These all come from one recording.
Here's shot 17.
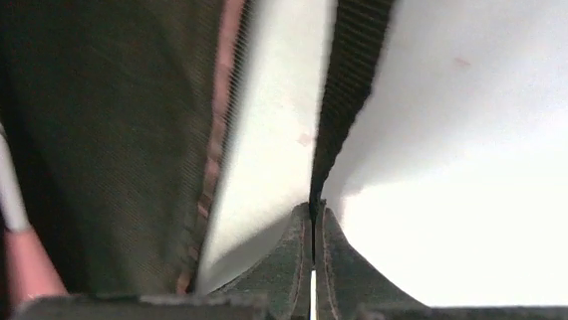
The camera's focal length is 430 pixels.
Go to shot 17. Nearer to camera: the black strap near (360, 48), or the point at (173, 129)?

black strap near (360, 48)

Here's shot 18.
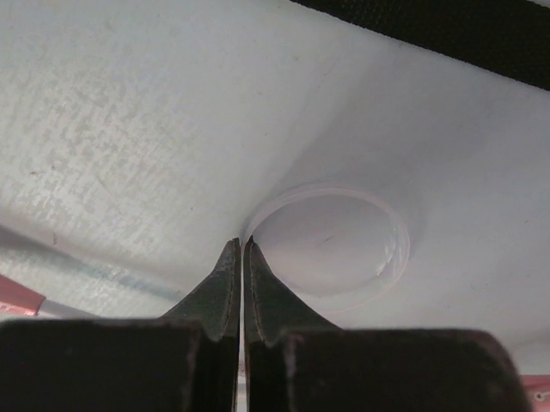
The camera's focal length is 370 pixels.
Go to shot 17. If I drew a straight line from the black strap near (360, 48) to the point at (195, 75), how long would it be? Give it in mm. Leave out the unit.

59

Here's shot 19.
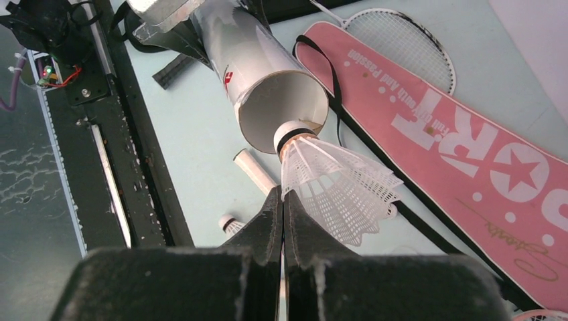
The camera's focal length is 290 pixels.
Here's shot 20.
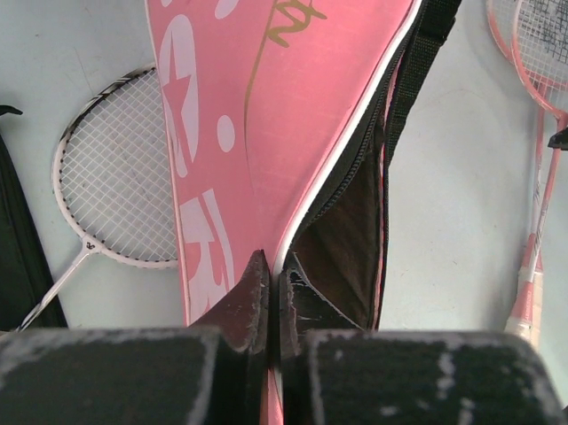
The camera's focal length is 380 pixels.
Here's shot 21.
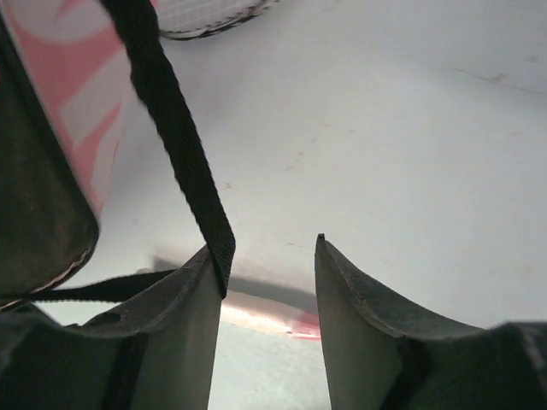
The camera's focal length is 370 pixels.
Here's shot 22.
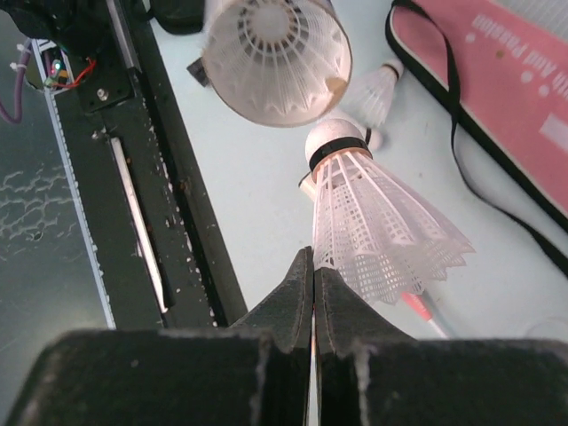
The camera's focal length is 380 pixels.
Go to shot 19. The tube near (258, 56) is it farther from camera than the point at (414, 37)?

no

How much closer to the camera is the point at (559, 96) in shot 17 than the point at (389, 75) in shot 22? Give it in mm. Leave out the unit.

315

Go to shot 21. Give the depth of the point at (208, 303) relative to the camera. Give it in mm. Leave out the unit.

105

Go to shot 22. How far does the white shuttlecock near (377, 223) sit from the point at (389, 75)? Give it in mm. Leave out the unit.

346

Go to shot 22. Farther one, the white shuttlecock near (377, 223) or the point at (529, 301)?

point at (529, 301)

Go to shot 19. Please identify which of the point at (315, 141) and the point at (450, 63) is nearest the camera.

point at (315, 141)

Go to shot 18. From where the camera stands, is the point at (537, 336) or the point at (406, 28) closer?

point at (406, 28)

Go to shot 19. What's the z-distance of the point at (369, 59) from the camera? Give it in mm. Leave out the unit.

507

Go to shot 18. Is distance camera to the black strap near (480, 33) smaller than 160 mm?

yes

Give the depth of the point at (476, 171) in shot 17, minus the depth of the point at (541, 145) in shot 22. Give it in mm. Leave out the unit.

-263

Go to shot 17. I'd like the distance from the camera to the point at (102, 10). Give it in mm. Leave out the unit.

148

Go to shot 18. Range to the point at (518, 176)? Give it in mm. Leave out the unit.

137

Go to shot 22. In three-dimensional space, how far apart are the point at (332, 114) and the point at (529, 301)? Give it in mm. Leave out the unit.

310

